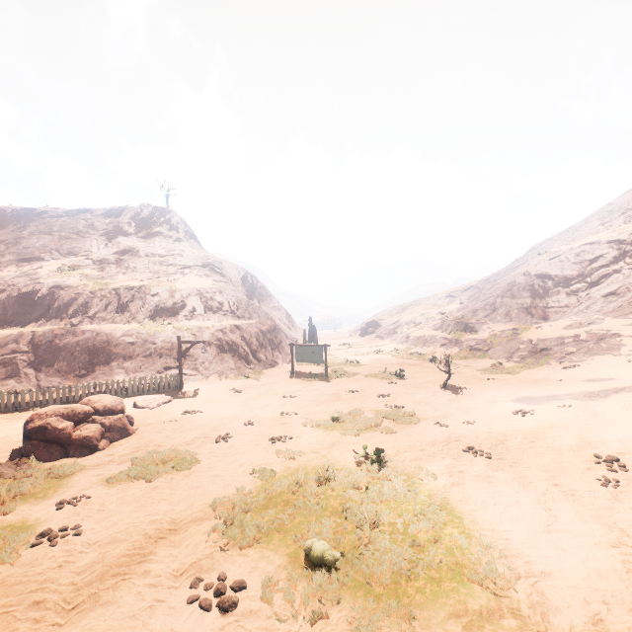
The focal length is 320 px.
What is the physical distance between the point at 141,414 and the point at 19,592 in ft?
31.6

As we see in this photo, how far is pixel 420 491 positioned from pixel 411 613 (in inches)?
123

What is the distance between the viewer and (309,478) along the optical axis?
305 inches

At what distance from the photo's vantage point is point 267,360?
25.2 meters

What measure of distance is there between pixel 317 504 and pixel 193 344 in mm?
12962

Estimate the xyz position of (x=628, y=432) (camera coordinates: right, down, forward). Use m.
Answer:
(9.30, 3.45, 9.40)

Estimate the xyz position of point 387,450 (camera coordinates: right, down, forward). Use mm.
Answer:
(2112, 3976, 9320)

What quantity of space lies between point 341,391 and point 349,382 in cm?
228

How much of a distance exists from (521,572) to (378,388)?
12.3m

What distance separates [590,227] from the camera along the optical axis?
38531mm

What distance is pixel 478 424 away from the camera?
11172 mm

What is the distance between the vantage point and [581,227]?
1580 inches

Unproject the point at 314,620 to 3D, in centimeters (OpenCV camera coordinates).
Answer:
(-2, 406, 421)

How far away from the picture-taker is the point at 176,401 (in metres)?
15.5

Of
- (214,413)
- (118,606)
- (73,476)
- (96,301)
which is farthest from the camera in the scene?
(96,301)

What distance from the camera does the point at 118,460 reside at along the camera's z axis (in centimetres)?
916

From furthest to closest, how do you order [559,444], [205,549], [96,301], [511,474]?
[96,301], [559,444], [511,474], [205,549]

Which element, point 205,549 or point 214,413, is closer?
point 205,549

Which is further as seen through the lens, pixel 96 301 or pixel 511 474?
pixel 96 301

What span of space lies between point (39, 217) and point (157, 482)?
50.1 meters

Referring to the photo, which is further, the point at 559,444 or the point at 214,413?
the point at 214,413

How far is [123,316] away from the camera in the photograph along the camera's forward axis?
2406 centimetres

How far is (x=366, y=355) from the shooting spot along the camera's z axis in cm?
3166
